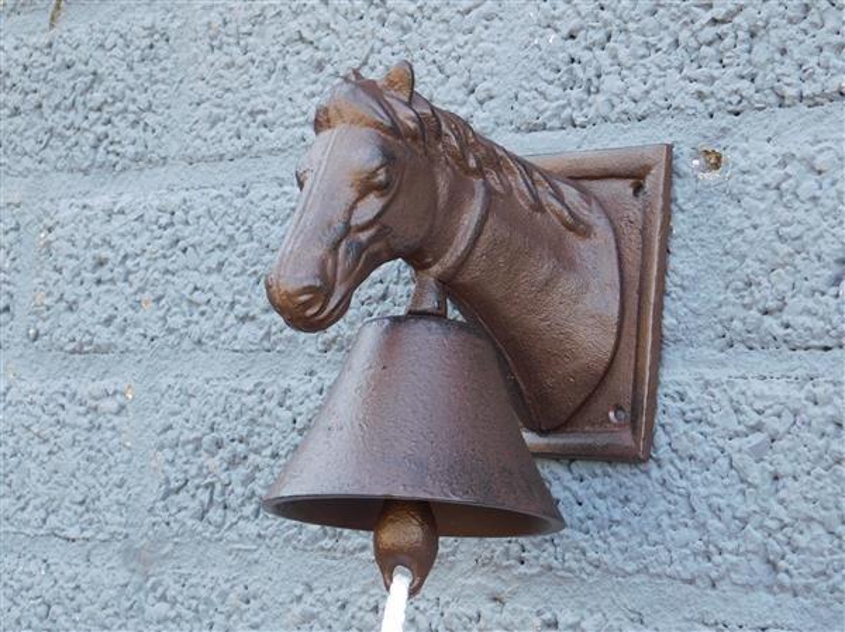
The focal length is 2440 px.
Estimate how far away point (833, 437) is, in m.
0.87
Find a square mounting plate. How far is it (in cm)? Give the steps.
Pixel: (641, 303)
Endpoints: (610, 458), (633, 148)
Size in the image = √((633 − 610)² + (458 − 148)²) = 311 px
Physical size ≈ 11.5 cm
Distance = focal length × physical size ÷ size in the image = 2440 × 11.5 ÷ 311 = 90.2 cm
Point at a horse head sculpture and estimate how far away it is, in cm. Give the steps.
Pixel: (452, 238)
Endpoints: (311, 148), (616, 342)
Size in the image = √((616 − 311)² + (342 − 148)²) = 361 px
Physical size ≈ 12.6 cm
Distance = focal length × physical size ÷ size in the image = 2440 × 12.6 ÷ 361 = 85.2 cm
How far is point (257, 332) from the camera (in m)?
1.01
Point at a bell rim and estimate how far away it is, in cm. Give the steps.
Pixel: (452, 503)
Endpoints: (261, 503), (565, 522)
Size in the image = √((565 − 261)² + (522 − 503)²) = 305 px
Physical size ≈ 10.5 cm
Distance = focal length × physical size ÷ size in the image = 2440 × 10.5 ÷ 305 = 84.0 cm
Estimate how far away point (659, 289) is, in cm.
90.5
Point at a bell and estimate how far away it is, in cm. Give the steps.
Pixel: (418, 448)
Endpoints: (269, 490), (517, 422)
Size in the image = √((517 − 269)² + (490 − 422)²) = 257 px
Physical size ≈ 8.8 cm
Distance = focal length × physical size ÷ size in the image = 2440 × 8.8 ÷ 257 = 83.5 cm
